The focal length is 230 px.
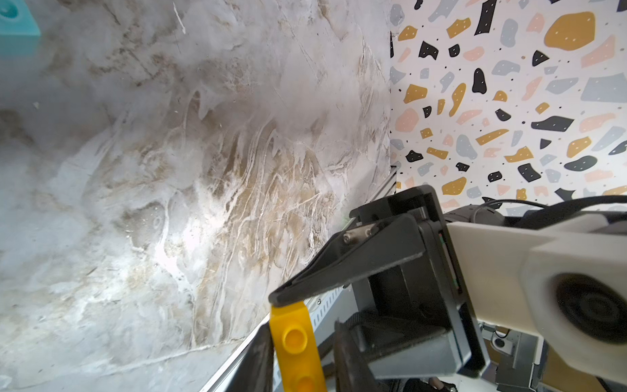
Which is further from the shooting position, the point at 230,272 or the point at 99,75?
the point at 230,272

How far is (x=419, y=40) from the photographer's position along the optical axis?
544 millimetres

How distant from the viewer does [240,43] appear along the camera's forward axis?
224 mm

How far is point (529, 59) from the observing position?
18.41 inches

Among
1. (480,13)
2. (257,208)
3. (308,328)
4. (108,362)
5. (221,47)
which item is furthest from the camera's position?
(480,13)

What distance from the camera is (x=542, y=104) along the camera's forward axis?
1.572 ft

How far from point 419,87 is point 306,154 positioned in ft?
1.349

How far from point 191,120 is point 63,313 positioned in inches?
6.04

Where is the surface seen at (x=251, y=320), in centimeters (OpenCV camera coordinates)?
(-7.8, 14.6, 27.8)

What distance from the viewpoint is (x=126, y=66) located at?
0.155 m

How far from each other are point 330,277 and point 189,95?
0.180 metres

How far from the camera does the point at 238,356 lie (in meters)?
0.267

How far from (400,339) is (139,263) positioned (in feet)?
0.627

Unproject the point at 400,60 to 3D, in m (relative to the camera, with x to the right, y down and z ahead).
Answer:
(0.211, -0.306, 0.577)

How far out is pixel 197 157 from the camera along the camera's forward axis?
202 mm

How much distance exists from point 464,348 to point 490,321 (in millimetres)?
20

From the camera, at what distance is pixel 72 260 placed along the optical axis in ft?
0.463

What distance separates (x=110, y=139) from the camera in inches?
5.97

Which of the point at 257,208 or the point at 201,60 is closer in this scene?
the point at 201,60

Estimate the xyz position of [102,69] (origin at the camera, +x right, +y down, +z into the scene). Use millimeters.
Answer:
(-136, -76, 146)

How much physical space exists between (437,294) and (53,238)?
227mm

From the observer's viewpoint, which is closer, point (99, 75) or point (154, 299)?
point (99, 75)

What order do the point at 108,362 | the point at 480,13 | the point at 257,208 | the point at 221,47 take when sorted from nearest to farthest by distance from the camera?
the point at 108,362
the point at 221,47
the point at 257,208
the point at 480,13
